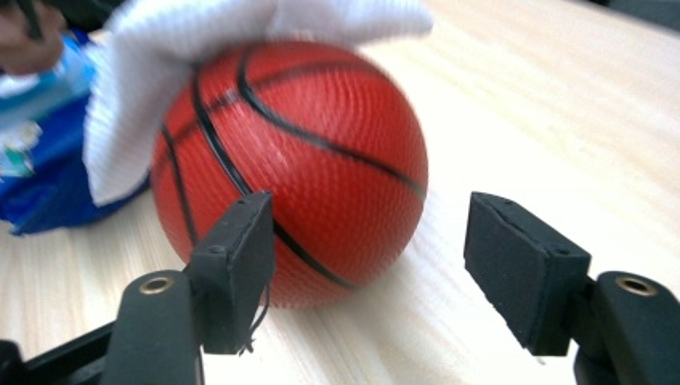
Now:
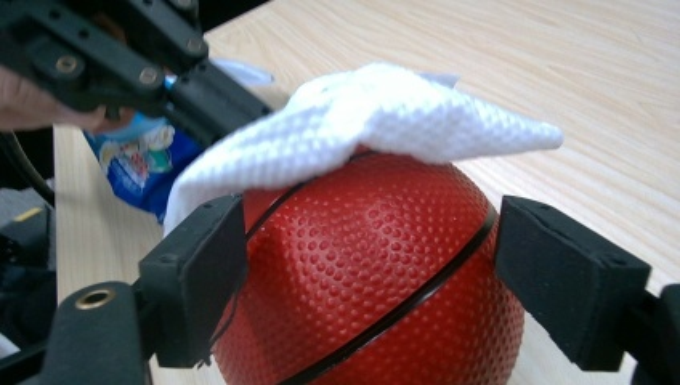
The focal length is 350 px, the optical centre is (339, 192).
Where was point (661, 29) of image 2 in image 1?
[579, 55]
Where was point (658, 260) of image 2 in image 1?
hidden
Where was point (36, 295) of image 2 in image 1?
out of view
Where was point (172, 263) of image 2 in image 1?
on the gripper
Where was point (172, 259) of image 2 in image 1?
on the gripper
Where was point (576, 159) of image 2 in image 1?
[483, 181]
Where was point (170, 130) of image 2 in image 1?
[34, 127]
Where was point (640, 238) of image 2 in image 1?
hidden
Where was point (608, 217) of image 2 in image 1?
hidden
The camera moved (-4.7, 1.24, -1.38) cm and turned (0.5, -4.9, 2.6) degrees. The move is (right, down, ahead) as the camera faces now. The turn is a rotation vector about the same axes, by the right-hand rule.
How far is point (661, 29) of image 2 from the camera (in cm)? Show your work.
In image 1: (579, 55)
Lens distortion: small
Corrected for the turn = (579, 55) rotated by (-0.5, 4.9, -2.6) degrees = (618, 38)
Shift in x = 618 - 661 = -43 px
Pixels from centre = 618 - 339 = 279 px
Depth = (focal length * move right - pixels from centre * move ahead) / shift = (350 * (-4.7) - 279 * (-1.38)) / (-43) = (-1645 - (-385.02)) / (-43) = -1259.98 / (-43) = 29.3 cm
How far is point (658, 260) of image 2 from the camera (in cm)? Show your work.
In image 1: hidden, so can't triangulate
Depth by eye ≈ 18.6 cm
